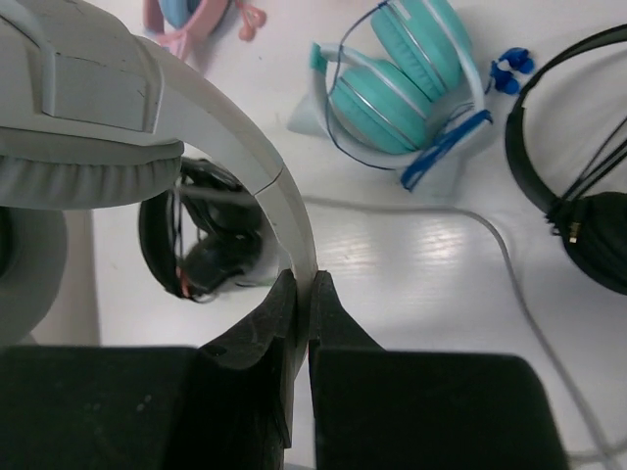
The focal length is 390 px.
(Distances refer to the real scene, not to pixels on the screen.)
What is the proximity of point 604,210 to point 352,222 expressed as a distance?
207 mm

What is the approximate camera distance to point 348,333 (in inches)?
3.43

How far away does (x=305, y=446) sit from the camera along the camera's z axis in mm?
69

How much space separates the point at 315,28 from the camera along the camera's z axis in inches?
16.03

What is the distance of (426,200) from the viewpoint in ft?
1.14

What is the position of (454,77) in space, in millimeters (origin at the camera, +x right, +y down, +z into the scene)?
(101, -118, 293)

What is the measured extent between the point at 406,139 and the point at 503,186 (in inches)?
3.59

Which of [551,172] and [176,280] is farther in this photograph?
[176,280]

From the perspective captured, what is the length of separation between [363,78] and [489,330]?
0.23 meters

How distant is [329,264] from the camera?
1.293ft

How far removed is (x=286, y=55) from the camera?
425 millimetres

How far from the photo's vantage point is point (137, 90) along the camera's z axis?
4.07 inches

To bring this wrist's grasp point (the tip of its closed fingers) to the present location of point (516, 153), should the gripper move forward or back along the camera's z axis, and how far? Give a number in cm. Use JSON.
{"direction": "forward", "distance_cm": 11.1}

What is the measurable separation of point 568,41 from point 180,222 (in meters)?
0.40

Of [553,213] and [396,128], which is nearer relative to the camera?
[553,213]

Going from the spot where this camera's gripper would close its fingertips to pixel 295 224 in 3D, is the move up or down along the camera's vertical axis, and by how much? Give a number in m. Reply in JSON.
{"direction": "up", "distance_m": 0.022}

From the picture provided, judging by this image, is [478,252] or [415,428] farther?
[478,252]

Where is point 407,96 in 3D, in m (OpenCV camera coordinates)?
(0.064, -0.103, 0.291)

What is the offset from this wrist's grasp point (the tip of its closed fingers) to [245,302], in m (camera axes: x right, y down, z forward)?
(-0.083, 0.062, 0.298)

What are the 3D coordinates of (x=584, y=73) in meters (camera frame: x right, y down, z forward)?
(0.199, -0.120, 0.289)

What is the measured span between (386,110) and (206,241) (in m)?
0.21

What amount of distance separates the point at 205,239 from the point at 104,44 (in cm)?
29.5

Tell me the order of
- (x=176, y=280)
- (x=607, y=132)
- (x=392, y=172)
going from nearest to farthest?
(x=607, y=132) < (x=392, y=172) < (x=176, y=280)

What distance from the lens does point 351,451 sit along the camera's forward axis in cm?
2.9

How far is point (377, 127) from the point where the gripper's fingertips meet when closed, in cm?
18.6

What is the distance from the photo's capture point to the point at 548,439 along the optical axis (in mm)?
29

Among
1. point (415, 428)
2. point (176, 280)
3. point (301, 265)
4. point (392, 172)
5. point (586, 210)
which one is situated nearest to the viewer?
point (415, 428)
